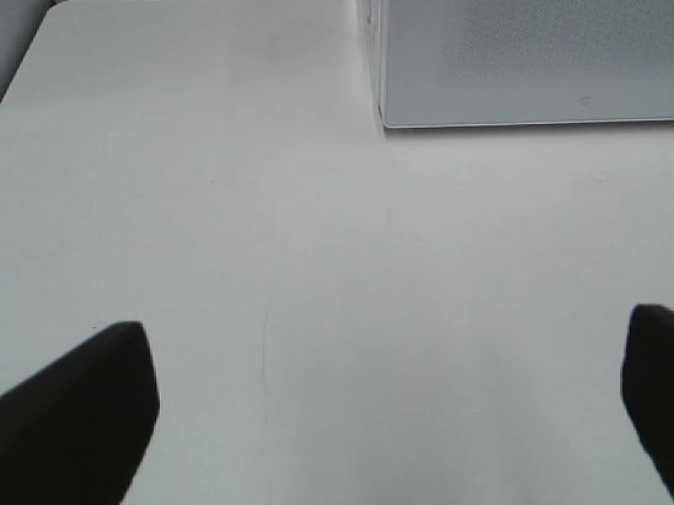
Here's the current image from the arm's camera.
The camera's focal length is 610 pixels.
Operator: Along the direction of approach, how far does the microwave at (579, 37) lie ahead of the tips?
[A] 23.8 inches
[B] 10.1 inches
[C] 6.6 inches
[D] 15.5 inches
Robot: D
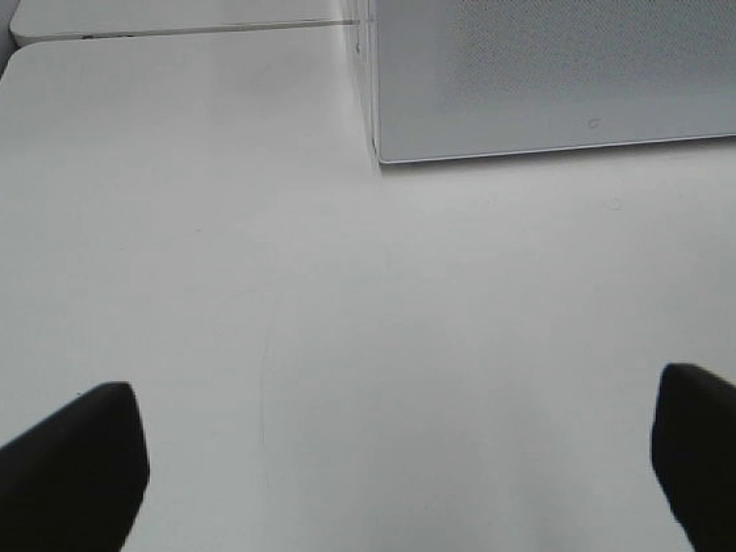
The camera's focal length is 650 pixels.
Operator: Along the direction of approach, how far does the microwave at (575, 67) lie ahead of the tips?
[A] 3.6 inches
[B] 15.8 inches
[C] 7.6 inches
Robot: B
